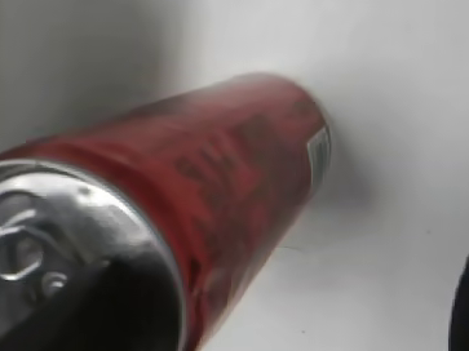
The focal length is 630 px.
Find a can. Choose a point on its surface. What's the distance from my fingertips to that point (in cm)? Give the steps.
Where the fingertips would meet: at (291, 314), depth ≈ 12.1 cm
Can: at (186, 186), depth ≈ 12.5 cm
Forward = object depth - fingertip depth = 12.5 - 12.1 = 0.4 cm
Right of the fingertips ≈ -2.1 cm
Down from the fingertips ≈ -2.5 cm
Distance = √(forward² + right² + down²) = √(0.4² + (-2.1)² + (-2.5)²) = 3.3 cm
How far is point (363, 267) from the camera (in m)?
0.255
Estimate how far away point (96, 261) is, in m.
0.113
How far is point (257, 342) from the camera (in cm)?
27.4
